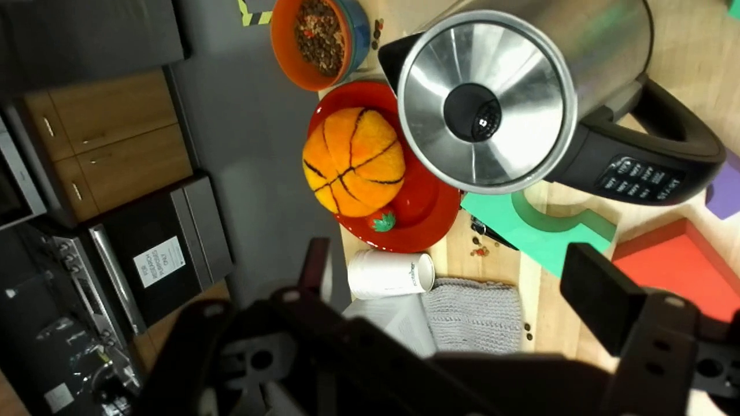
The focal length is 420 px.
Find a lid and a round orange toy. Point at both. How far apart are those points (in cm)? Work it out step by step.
Lid: at (487, 93), depth ≈ 25.2 cm
Round orange toy: at (353, 152), depth ≈ 51.3 cm
Offset in the image plane ≈ 9.0 cm
Depth offset = 51.3 - 25.2 = 26.1 cm
Distance = sqrt(offset in the image plane^2 + depth offset^2) = sqrt(9.0^2 + 26.1^2) = 27.6 cm
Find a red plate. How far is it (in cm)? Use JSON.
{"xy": [425, 204], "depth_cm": 59.2}
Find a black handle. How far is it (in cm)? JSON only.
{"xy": [633, 166], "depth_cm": 24.8}
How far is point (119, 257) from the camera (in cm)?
229.3
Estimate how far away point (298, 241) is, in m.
2.440
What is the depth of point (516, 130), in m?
0.254
